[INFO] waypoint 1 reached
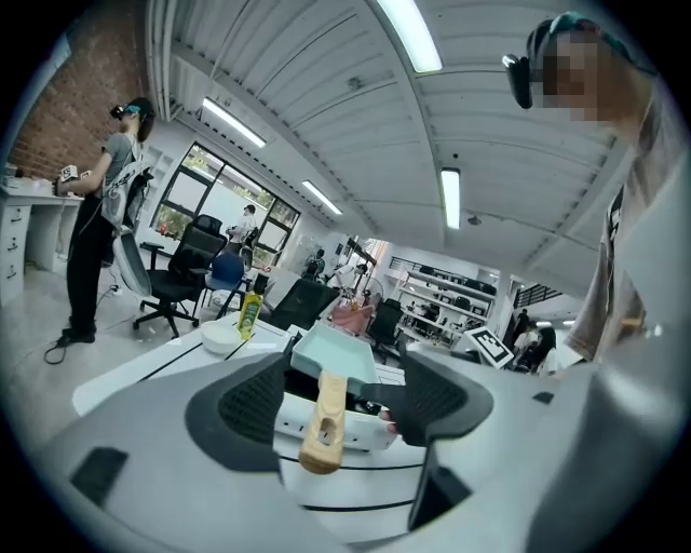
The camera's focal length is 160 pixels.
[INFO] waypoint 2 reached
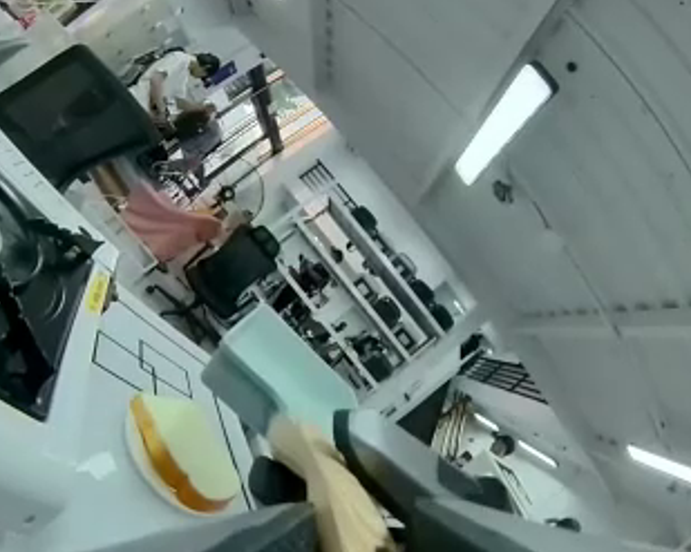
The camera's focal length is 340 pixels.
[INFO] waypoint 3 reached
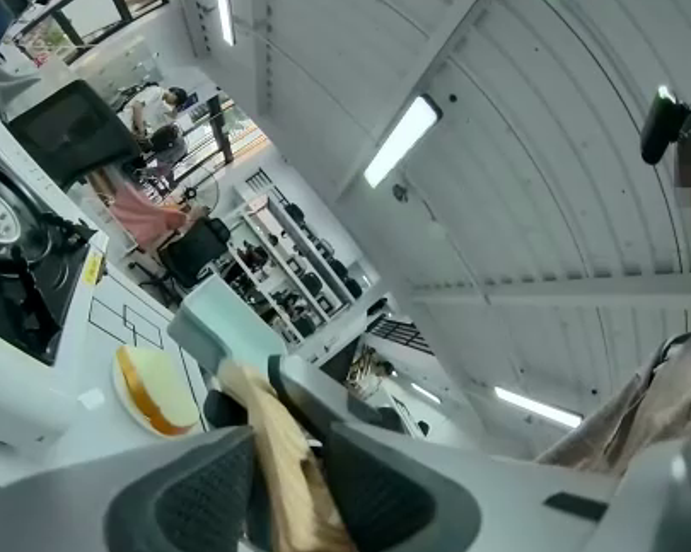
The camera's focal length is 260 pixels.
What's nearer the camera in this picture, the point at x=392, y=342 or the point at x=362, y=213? The point at x=362, y=213
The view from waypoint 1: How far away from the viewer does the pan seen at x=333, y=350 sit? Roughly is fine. 0.4 m
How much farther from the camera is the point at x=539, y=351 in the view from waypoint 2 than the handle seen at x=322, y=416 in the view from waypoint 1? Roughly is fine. 3.4 m
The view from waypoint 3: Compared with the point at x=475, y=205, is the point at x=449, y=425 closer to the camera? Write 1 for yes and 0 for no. 0
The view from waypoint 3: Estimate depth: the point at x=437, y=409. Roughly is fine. 4.5 m
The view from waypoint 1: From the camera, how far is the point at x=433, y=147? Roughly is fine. 1.4 m
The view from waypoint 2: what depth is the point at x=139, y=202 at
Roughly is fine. 2.4 m
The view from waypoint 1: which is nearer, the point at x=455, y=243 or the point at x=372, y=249 The point at x=455, y=243
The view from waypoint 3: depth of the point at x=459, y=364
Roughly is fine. 4.1 m
